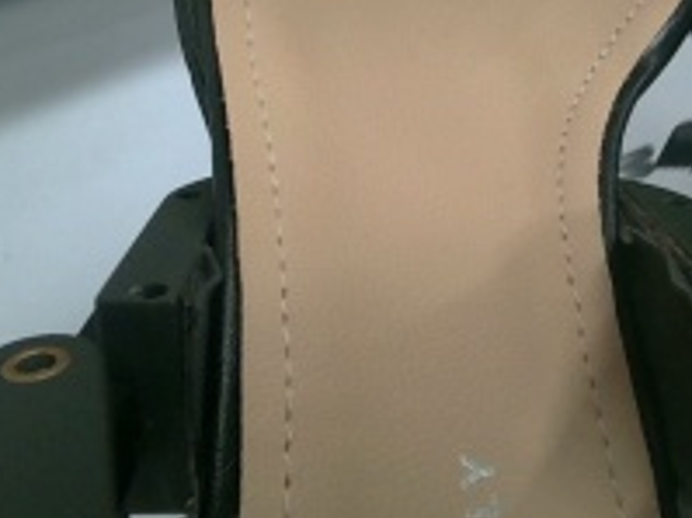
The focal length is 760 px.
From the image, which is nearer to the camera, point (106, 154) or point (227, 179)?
point (227, 179)

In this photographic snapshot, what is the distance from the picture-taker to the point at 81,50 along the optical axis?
28.1cm

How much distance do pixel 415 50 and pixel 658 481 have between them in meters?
0.06

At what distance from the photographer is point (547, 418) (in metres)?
0.09

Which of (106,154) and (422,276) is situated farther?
(106,154)

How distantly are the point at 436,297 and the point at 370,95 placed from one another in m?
0.03

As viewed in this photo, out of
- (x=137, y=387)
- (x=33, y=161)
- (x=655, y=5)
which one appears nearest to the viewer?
(x=137, y=387)

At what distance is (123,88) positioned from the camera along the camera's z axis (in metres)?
0.28

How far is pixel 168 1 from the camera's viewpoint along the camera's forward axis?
311mm

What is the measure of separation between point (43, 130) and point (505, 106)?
207mm

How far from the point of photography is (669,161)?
1.065 ft

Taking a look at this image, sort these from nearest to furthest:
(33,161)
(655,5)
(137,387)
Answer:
1. (137,387)
2. (655,5)
3. (33,161)

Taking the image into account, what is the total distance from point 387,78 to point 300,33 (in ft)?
0.04

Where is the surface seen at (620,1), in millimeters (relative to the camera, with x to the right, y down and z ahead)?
(37, -35, 99)

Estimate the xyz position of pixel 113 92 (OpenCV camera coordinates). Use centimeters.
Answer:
(-8.6, -6.2, 28.1)

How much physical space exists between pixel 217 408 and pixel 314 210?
0.03 meters

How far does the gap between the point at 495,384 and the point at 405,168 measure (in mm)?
29

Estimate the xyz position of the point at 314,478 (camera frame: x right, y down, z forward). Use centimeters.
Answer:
(-0.3, 2.4, 8.4)

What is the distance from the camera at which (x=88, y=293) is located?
0.812 ft

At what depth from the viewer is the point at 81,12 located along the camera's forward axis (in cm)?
28.7

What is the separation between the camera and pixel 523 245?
0.303 feet

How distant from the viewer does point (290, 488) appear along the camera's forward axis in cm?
8.3
